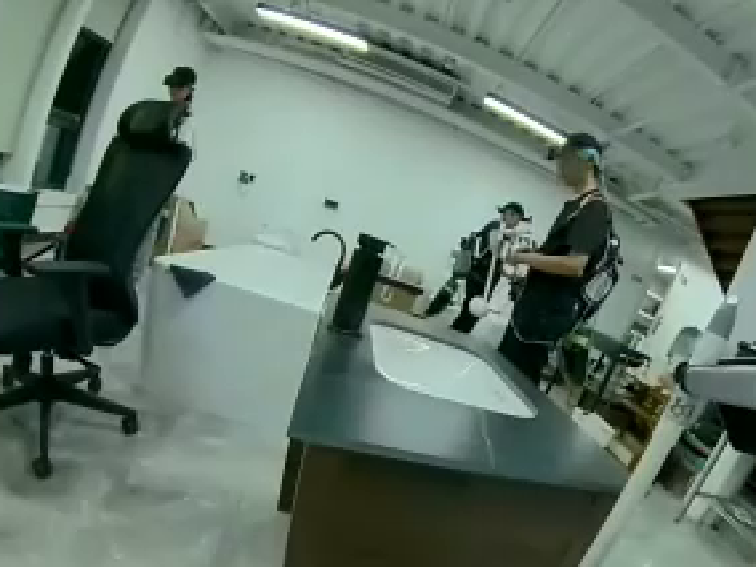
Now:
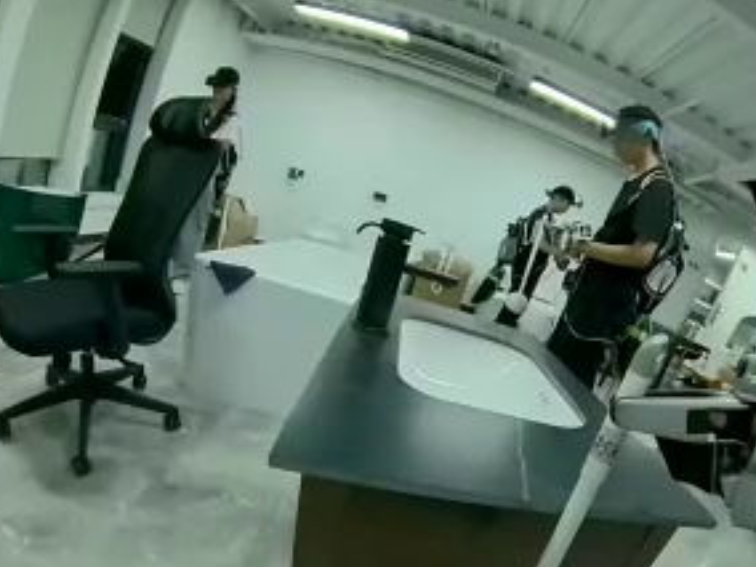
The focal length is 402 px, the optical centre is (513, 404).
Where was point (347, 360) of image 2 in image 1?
[327, 360]
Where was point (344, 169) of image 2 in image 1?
[296, 175]
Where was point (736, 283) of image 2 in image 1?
[676, 295]
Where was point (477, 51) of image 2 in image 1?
[433, 65]
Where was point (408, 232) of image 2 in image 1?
[381, 245]
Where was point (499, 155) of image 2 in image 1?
[448, 167]
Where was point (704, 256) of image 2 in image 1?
[645, 270]
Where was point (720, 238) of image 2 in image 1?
[660, 252]
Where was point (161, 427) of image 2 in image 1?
[119, 430]
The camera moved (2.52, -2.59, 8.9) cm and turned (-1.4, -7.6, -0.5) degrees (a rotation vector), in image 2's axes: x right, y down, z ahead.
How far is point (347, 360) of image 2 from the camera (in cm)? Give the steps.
Same point in image 1: (327, 360)
Lens distortion: too large to triangulate
Depth ≈ 48.5 cm
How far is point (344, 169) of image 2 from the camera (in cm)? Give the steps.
Same point in image 1: (296, 175)
Lens distortion: too large to triangulate
Depth ≈ 404.0 cm
